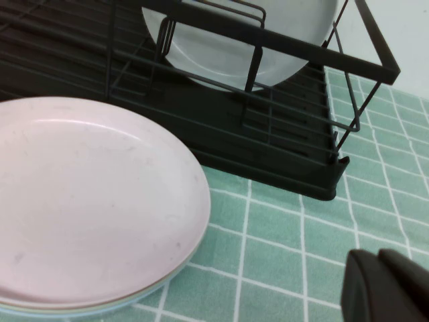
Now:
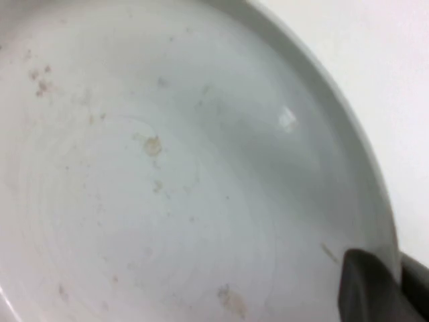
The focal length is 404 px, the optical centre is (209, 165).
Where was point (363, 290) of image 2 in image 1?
on the gripper
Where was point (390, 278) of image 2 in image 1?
on the gripper
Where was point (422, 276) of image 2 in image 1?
on the gripper
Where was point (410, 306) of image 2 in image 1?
on the gripper
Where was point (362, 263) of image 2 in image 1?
on the gripper
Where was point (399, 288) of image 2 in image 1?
on the gripper
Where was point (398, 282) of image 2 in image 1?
on the gripper
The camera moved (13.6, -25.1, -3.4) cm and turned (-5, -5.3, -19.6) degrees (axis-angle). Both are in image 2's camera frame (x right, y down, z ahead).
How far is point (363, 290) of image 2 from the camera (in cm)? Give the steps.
In image 1: it moves with the camera, so can't triangulate
Depth by eye: about 9.1 cm
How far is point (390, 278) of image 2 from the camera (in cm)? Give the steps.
In image 1: it moves with the camera, so can't triangulate
Depth by eye: about 9.5 cm
